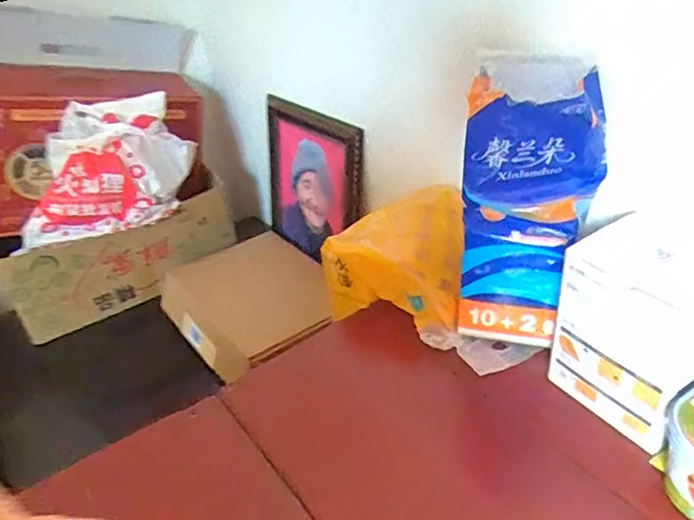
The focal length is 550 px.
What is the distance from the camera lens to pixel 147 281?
49.96 inches

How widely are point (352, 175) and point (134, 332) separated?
2.496 ft

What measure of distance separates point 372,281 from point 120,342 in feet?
3.023

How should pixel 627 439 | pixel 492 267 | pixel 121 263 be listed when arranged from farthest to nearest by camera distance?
pixel 121 263 > pixel 492 267 > pixel 627 439

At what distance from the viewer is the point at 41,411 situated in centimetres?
153.0

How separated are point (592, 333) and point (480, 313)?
0.158m

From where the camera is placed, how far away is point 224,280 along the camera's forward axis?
4.396 ft

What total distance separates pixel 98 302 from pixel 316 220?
0.529 metres

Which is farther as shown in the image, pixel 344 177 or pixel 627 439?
pixel 344 177

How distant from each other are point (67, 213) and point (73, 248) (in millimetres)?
80

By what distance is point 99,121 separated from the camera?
1.137 metres

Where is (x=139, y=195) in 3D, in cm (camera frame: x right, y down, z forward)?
(-42.4, -13.1, 113.3)

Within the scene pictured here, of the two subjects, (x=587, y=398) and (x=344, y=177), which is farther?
(x=344, y=177)

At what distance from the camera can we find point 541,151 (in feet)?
1.964

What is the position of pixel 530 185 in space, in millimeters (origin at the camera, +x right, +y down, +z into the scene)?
(209, -85, 632)

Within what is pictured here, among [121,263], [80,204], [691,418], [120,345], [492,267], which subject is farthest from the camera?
[120,345]

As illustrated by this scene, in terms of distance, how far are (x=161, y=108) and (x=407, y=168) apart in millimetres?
597

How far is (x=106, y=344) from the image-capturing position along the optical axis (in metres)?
1.466

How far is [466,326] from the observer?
72.1 cm

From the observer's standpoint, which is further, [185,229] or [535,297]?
[185,229]

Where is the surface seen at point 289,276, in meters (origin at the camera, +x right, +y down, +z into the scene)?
(-0.146, 0.042, 1.403)

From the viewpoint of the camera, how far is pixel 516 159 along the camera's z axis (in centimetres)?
61.4

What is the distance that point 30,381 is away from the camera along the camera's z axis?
4.936 ft
